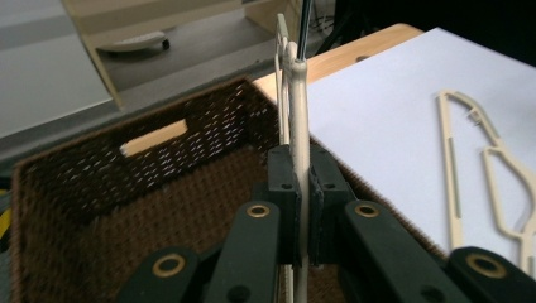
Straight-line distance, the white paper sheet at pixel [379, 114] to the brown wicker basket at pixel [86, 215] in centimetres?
47.0
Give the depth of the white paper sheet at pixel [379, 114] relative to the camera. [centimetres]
48.7
